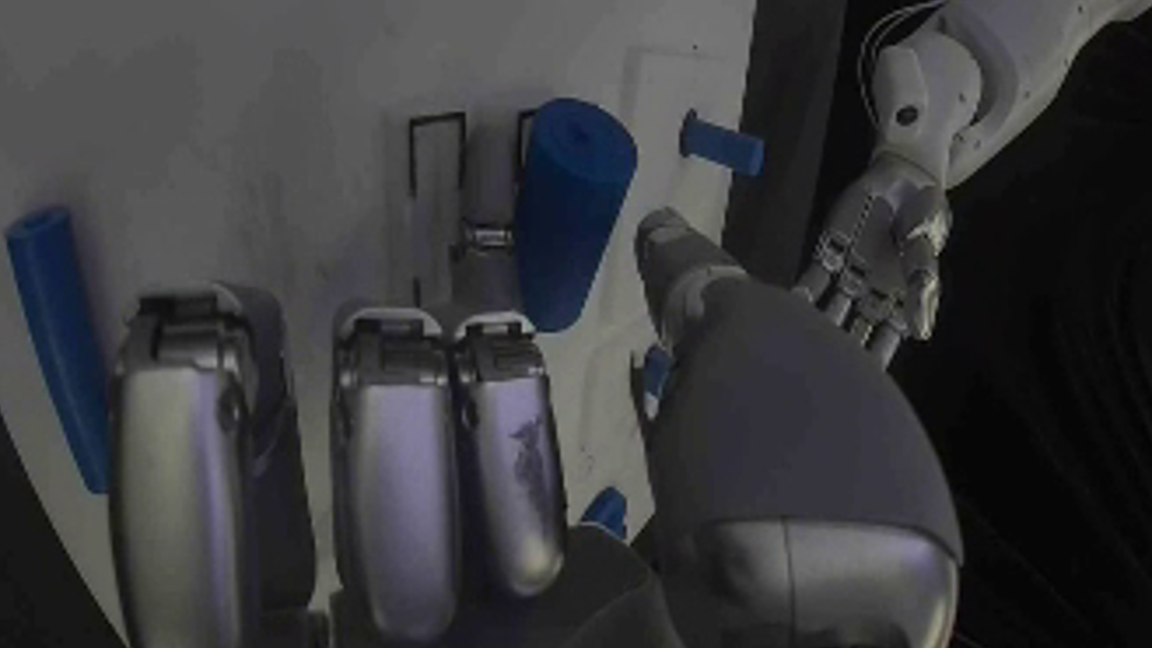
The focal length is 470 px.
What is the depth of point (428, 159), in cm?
13.8
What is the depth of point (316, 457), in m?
0.131
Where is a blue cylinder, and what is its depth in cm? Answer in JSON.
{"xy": [579, 169], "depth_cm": 12.4}
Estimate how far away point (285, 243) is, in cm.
11.0
